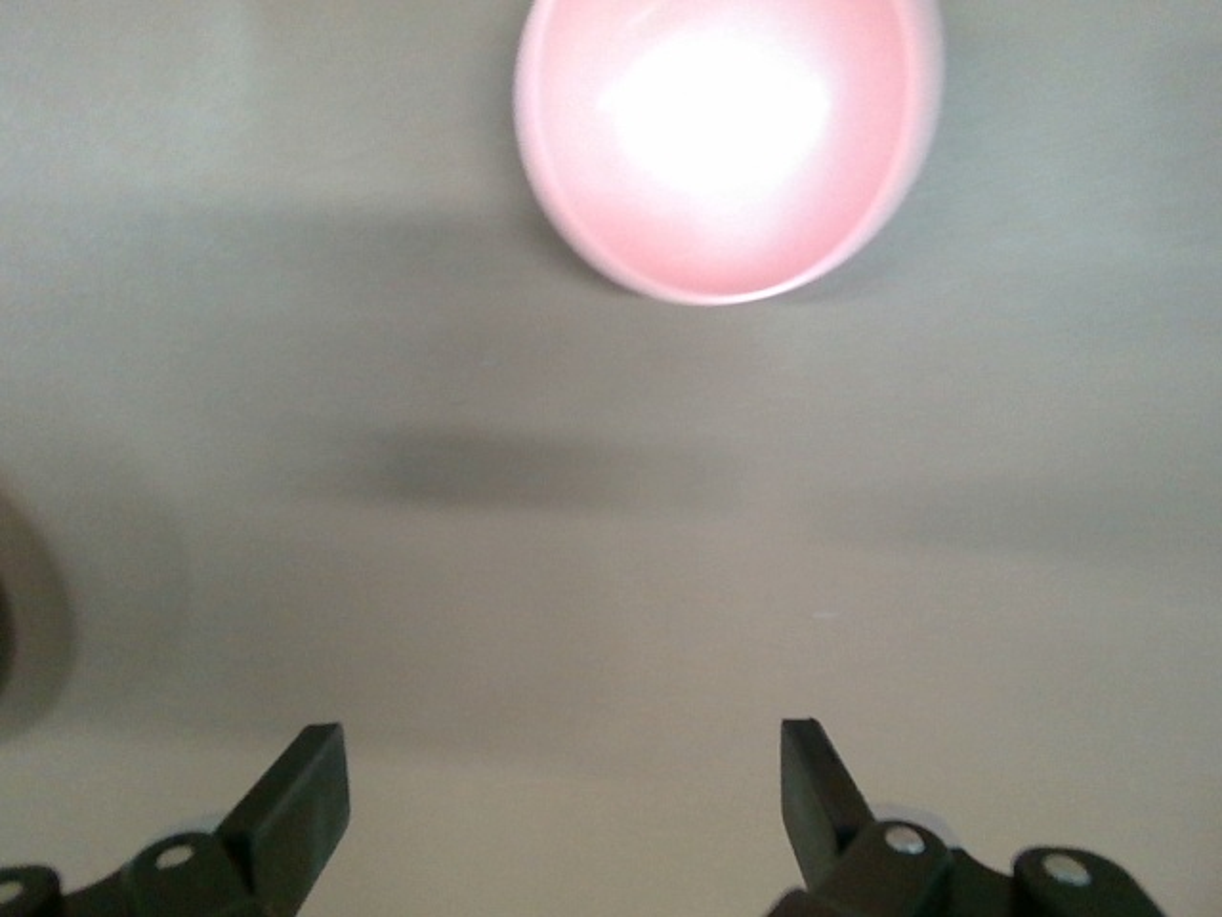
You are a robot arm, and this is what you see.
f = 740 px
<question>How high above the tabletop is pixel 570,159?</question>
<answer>Relative to the tabletop, the height of pixel 570,159 is 3.7 cm.</answer>
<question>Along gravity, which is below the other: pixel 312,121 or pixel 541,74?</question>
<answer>The one that's lower is pixel 312,121.</answer>
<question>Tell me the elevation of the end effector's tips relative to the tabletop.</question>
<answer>The fingertips are 19.3 cm off the tabletop.</answer>
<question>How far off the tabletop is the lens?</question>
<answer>The lens's height over the tabletop is 32.9 cm.</answer>
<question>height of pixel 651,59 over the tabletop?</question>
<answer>Pixel 651,59 is 1.9 cm above the tabletop.</answer>
